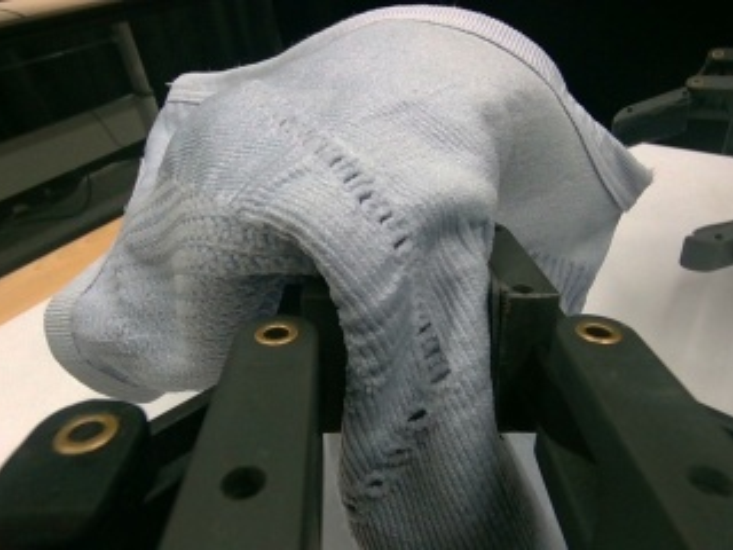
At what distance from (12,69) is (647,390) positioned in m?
1.839

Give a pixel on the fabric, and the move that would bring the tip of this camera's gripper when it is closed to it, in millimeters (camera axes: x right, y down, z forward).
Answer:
(372, 173), offset (-6, -13, -24)

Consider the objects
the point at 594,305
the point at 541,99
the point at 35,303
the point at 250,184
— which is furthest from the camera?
the point at 35,303

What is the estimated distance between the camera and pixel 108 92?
1.672 meters

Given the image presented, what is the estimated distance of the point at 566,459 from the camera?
0.235ft

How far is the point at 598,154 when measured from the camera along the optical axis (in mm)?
134

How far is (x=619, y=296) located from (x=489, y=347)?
0.277 m

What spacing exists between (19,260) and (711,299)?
6.226 ft

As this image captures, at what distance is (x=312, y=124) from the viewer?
0.297 feet

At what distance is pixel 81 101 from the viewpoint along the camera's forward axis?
5.281ft

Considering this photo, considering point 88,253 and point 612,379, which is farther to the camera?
point 88,253

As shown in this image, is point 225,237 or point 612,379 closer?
point 612,379

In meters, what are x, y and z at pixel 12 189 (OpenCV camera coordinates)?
(-1.068, -0.260, 1.509)

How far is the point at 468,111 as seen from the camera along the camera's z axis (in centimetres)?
9.8

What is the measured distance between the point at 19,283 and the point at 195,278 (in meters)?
0.421

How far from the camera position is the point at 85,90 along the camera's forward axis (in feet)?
5.307

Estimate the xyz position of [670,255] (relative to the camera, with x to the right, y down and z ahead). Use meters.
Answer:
(0.218, -0.014, 0.351)

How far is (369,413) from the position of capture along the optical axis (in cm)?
8.2
